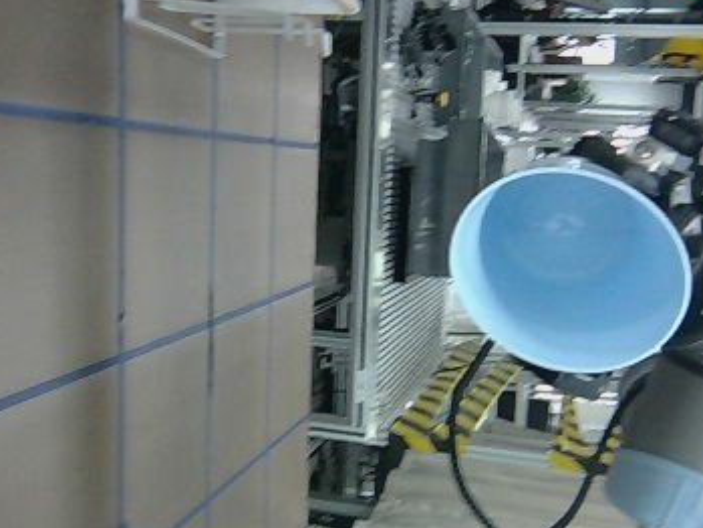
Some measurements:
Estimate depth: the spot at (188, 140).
The spot at (188, 140) sits about 1080 mm away.

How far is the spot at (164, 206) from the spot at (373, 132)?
Looks like 1137 mm.

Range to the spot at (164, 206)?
Around 1031 mm.

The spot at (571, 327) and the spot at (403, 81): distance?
The distance is about 1915 mm.

